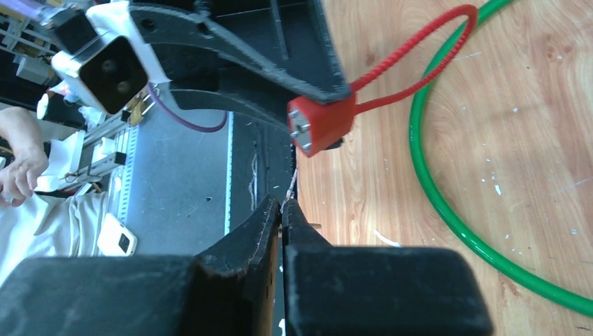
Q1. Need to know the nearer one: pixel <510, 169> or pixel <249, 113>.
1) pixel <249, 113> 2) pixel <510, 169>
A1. 1) pixel <249, 113>

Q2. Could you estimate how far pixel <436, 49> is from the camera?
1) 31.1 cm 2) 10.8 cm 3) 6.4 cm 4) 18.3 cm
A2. 1) 31.1 cm

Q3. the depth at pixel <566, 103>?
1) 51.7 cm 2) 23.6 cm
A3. 2) 23.6 cm

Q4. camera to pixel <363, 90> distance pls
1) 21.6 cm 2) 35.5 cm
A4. 2) 35.5 cm

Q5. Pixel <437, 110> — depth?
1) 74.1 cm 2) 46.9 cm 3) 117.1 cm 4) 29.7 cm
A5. 4) 29.7 cm

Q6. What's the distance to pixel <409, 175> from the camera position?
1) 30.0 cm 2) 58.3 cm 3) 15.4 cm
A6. 1) 30.0 cm

